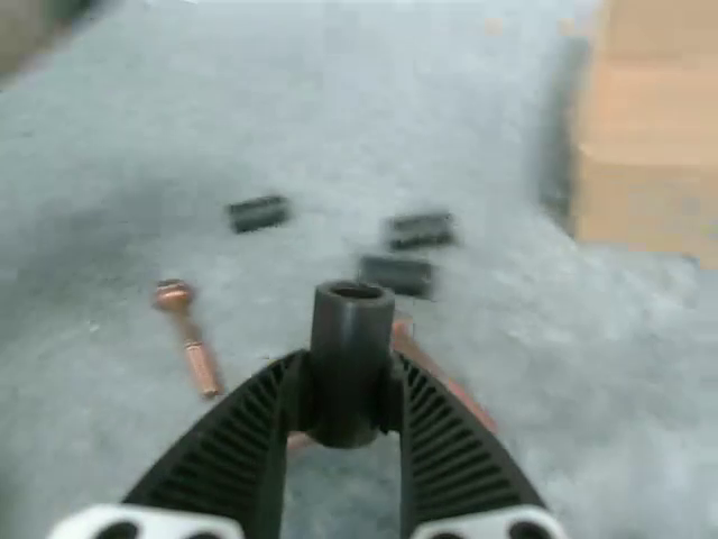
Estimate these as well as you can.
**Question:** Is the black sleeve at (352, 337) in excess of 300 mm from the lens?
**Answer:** no

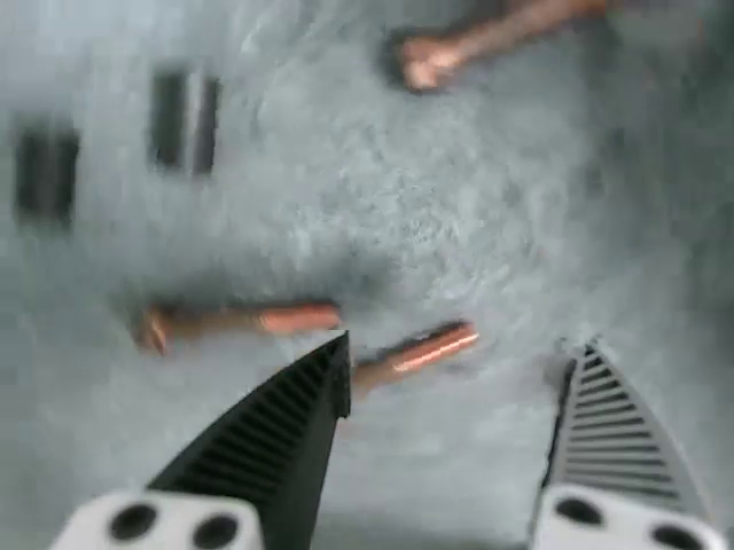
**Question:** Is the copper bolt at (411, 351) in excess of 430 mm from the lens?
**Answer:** no

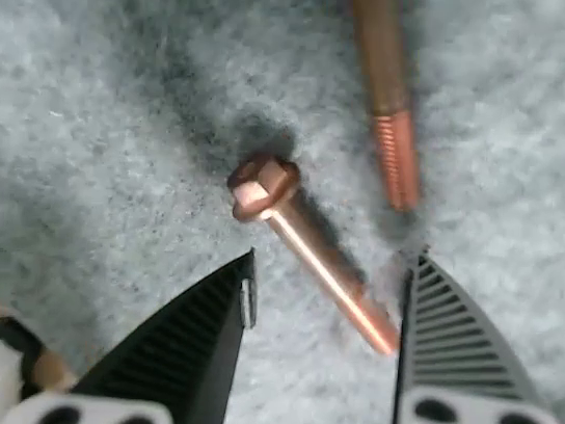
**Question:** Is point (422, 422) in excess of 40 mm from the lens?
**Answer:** yes

